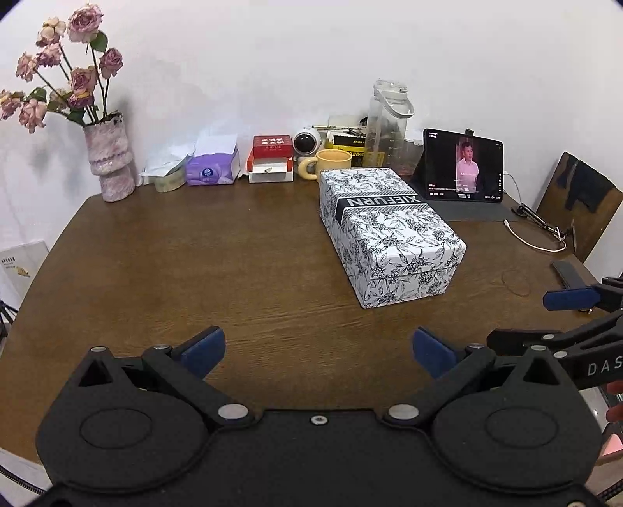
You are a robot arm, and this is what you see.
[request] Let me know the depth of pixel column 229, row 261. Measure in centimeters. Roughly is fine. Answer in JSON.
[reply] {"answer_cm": 50}
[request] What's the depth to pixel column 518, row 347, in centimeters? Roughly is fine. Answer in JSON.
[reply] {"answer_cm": 14}
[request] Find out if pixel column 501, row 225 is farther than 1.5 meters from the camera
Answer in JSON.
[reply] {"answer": false}
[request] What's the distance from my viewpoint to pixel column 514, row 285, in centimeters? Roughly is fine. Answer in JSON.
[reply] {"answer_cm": 48}
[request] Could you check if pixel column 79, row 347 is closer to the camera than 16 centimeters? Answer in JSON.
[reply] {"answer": false}
